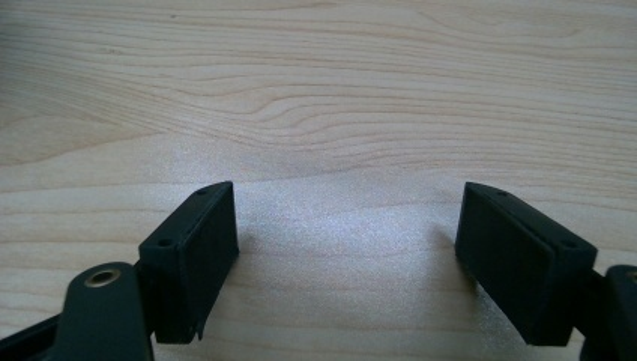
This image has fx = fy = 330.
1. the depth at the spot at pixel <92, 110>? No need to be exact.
around 5 inches
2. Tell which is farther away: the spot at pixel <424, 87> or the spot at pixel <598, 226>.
the spot at pixel <424, 87>
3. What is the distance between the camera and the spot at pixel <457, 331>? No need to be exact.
around 4 inches
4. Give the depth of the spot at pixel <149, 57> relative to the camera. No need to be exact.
around 6 inches
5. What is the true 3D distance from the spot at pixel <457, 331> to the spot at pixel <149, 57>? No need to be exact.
around 6 inches
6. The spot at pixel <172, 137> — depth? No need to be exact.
around 5 inches
